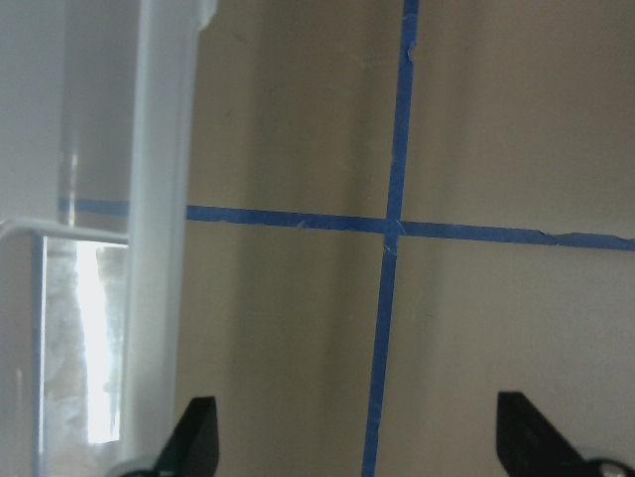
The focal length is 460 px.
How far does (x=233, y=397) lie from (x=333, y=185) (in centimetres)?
16.4

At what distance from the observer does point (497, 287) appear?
1.041 ft

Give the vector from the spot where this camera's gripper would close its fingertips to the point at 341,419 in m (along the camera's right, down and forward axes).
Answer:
(0.004, 0.071, 0.169)

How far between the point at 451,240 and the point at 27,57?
29.7 centimetres

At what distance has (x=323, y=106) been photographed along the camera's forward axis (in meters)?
0.30

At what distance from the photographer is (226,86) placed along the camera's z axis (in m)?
0.29

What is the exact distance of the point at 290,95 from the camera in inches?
11.63

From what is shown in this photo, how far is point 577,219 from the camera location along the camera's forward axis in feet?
1.02

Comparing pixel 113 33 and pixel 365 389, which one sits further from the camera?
pixel 365 389

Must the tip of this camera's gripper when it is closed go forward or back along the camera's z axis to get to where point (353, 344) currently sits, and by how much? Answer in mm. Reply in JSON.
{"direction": "forward", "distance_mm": 161}

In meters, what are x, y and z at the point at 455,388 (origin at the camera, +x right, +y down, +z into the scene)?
(0.098, 0.105, 0.327)

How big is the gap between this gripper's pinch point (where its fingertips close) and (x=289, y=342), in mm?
163

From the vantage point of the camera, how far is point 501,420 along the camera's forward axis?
14.1cm

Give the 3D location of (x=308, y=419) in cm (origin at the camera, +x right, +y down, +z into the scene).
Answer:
(-0.8, 12.8, 32.8)

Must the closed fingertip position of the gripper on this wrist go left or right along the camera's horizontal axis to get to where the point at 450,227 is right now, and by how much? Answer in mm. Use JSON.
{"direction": "right", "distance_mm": 77}

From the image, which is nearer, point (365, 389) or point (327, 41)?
point (327, 41)

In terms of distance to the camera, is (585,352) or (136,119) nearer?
(136,119)

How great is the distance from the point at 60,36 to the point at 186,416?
0.27m

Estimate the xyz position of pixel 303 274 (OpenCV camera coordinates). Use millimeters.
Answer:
(-11, 24, 313)

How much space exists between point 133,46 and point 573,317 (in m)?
0.34

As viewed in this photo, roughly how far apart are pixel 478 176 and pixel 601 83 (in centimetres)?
9.8

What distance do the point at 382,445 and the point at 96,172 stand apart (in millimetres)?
273

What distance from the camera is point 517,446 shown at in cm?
13.0

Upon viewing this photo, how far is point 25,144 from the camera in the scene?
295 millimetres

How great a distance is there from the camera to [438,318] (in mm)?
320
